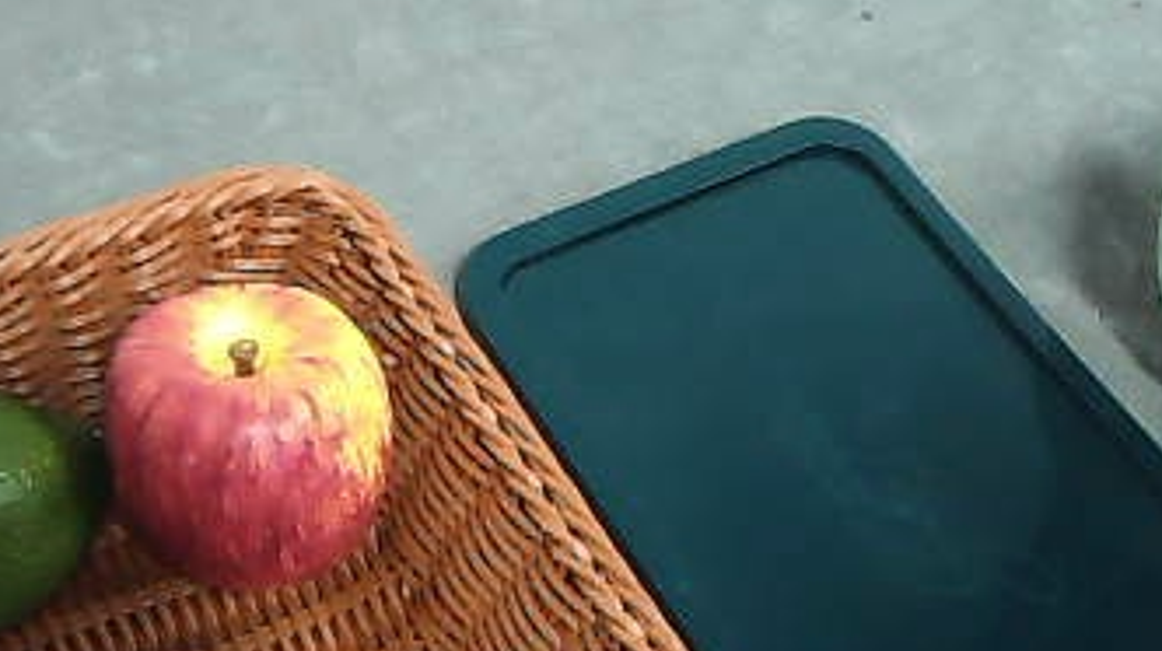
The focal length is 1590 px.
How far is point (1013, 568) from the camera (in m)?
0.455
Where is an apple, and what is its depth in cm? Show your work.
Position in the image: (246, 404)
Endpoints: (248, 285), (248, 586)
Apparent span = 586 - 285 = 301 px
Actual span ≈ 7.4 cm
Distance from the camera = focal length · actual span / apparent span = 1590 · 7.4 / 301 = 39.1 cm
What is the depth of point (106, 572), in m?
0.417
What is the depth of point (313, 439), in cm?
37.2
